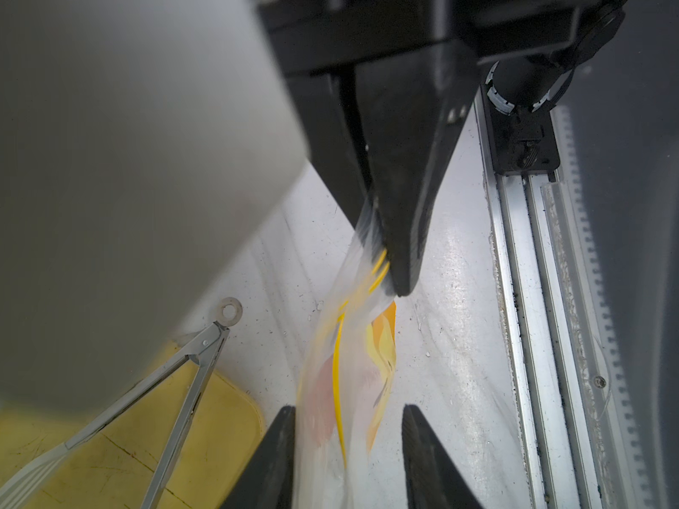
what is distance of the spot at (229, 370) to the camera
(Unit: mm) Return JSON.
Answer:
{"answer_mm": 272}
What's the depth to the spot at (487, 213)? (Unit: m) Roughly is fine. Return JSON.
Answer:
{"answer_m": 0.30}
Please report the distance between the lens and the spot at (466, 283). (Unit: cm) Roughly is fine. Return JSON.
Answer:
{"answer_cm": 29}
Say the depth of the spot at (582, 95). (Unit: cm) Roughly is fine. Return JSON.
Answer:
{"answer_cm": 33}
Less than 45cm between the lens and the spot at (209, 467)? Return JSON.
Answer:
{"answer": true}
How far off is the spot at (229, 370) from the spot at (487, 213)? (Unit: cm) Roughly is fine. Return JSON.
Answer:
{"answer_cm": 30}
